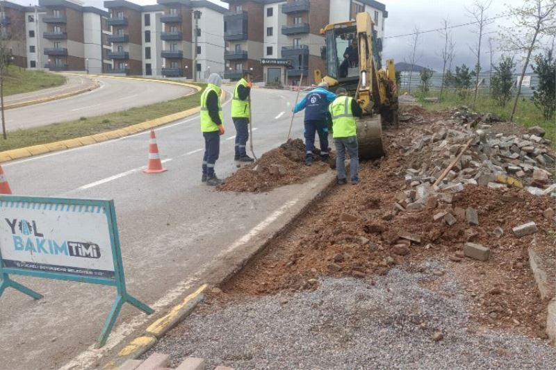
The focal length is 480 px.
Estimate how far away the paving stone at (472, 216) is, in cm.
542.4
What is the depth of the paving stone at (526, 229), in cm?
496.5
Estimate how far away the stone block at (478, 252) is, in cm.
469.9
